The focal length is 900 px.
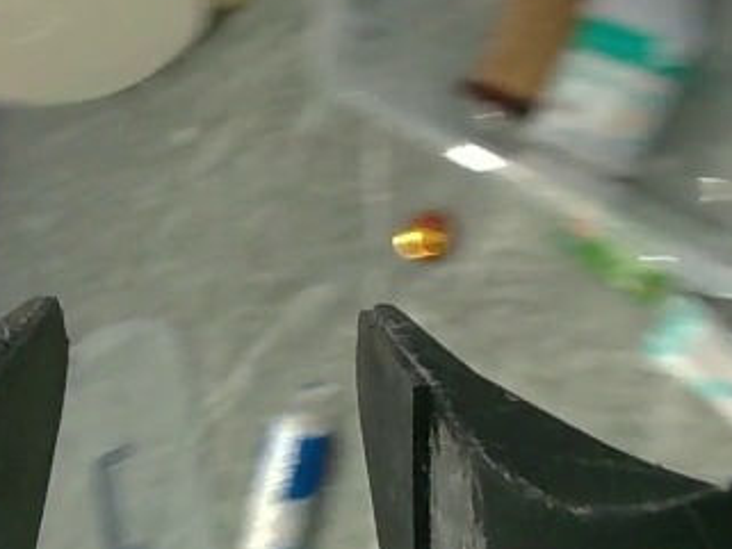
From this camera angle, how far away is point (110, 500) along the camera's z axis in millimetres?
650

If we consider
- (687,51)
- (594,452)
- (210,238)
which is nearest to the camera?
(594,452)

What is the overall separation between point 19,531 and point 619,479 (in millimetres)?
81

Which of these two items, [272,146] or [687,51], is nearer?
[687,51]

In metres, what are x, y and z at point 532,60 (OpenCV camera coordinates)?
(0.070, -0.092, 0.391)

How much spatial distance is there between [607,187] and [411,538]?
29.4 cm

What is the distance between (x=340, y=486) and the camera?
49.9 centimetres

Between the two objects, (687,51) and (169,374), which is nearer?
(687,51)

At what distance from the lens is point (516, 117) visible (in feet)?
1.340

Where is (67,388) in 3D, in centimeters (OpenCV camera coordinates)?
(-24.1, 9.2, 70.7)

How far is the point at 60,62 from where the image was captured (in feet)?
1.993

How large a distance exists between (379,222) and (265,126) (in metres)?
0.123

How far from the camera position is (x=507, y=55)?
0.395 meters

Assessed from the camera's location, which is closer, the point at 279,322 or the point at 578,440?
the point at 578,440

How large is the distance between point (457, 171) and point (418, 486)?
374 millimetres

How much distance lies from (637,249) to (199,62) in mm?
439

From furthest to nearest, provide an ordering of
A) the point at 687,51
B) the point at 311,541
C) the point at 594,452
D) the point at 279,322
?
the point at 279,322, the point at 311,541, the point at 687,51, the point at 594,452

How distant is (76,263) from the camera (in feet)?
2.368

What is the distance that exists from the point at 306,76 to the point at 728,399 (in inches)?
12.20

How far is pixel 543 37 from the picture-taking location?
388 mm

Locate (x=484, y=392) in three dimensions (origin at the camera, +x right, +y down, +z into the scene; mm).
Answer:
(13, 13, 104)

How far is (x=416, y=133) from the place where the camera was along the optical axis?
0.330 meters

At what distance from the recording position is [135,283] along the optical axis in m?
0.658
